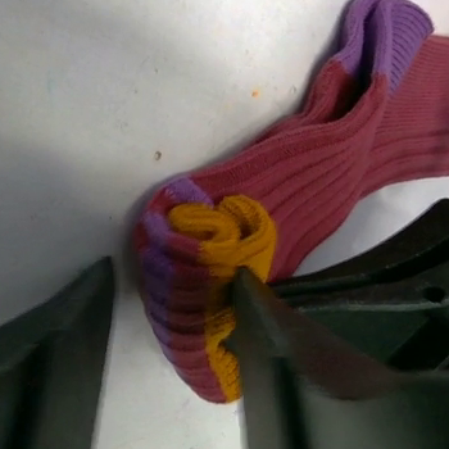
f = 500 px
Projected onto the approach axis, the distance from the fingertips to the sock at (403, 104) comes to 105 millimeters.
The lateral shift required before the jaws line up with the sock at (403, 104) is 102 millimeters right.
